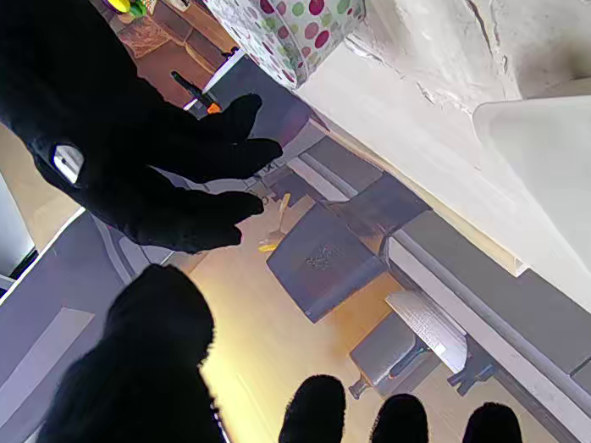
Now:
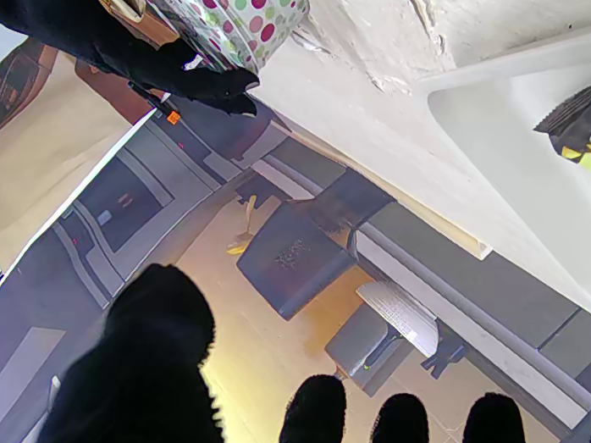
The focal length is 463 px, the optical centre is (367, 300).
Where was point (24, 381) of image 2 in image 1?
[52, 360]
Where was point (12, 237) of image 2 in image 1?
[49, 215]
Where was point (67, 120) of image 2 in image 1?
hidden
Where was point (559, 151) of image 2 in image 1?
out of view
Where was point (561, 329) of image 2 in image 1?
out of view
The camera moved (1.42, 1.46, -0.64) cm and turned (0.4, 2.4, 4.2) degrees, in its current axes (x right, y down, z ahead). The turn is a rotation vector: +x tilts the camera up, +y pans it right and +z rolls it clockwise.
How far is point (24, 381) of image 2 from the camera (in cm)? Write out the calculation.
Match in image 1: (52, 360)
Lens distortion: small
With the camera's turn undone = (52, 360) rotated by (-0.4, -2.4, -4.2) degrees = (28, 390)
Parallax in y = 390 - 381 = 9 px, too small to triangulate
Depth by eye ≈ 92.2 cm
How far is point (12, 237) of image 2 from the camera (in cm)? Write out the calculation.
Match in image 1: (49, 215)
Lens distortion: small
With the camera's turn undone = (49, 215) rotated by (-0.4, -2.4, -4.2) degrees = (14, 241)
Parallax in y = 241 - 237 = 4 px, too small to triangulate
Depth by eye ≈ 228.4 cm
